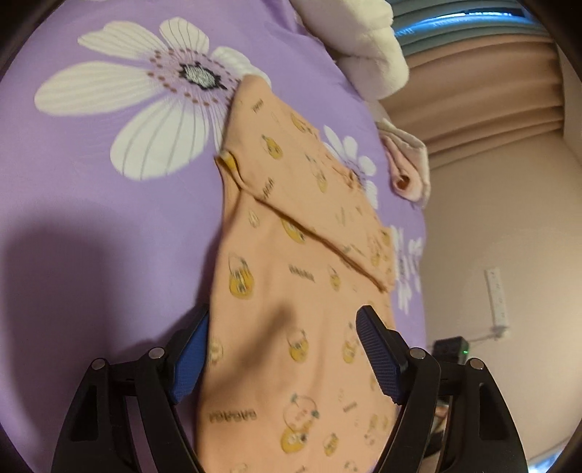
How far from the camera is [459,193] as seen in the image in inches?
45.63

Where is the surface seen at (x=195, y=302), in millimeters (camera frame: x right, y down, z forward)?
(-48, 27, 105)

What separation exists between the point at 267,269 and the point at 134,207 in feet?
0.285

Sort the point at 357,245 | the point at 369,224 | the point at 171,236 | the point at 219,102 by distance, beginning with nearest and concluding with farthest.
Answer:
the point at 171,236 < the point at 219,102 < the point at 357,245 < the point at 369,224

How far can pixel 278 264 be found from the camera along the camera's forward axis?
0.500ft

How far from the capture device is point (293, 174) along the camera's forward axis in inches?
7.58

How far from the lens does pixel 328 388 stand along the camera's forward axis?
0.532 ft

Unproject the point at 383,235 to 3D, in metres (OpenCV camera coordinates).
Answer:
(0.186, -0.029, 0.420)

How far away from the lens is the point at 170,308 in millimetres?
92

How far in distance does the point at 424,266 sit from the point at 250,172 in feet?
4.343

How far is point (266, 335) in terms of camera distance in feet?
0.412

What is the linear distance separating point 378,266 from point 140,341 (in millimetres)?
329

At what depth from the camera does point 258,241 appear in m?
0.142

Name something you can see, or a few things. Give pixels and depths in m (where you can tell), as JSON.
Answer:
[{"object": "purple flowered bed", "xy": [91, 218]}, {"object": "peach shirt", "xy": [291, 291], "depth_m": 0.156}]

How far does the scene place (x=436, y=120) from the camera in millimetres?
1029

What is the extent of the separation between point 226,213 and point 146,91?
109 mm

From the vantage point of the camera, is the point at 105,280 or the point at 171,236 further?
the point at 171,236

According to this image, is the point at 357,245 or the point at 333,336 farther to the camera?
the point at 357,245
